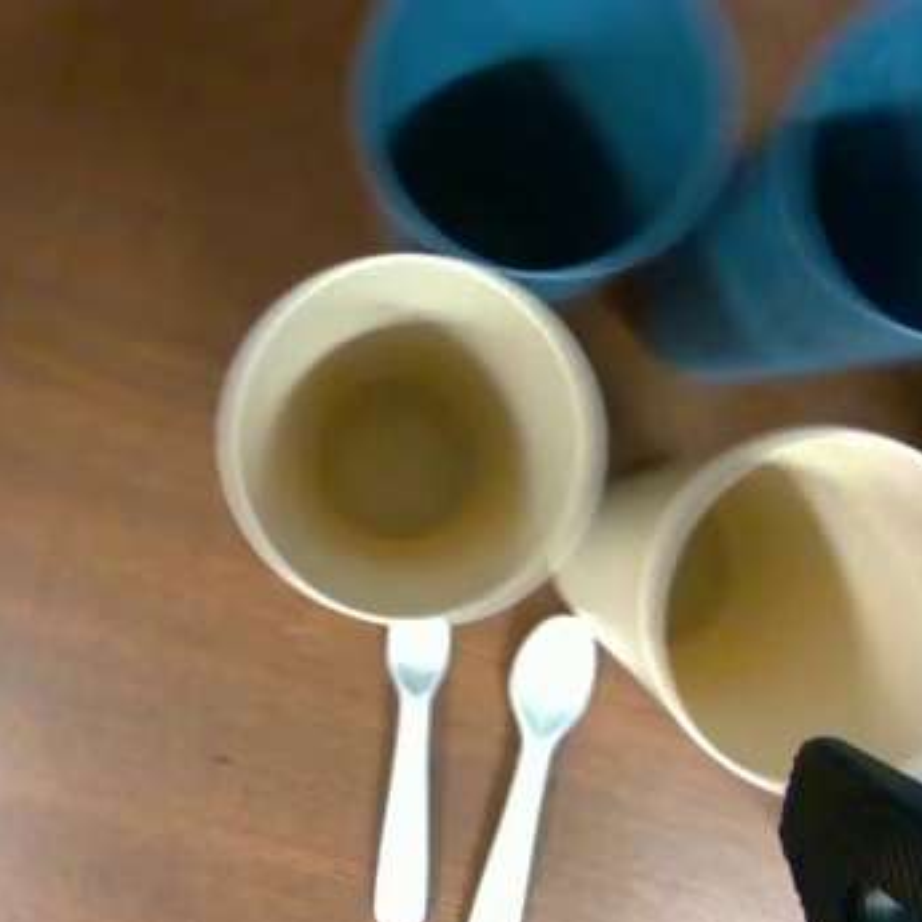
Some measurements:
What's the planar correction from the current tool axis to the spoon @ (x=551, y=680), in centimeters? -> 7.3 cm to the right; 16.7 cm down.
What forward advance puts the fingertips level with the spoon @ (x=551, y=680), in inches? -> About 8.9 in.
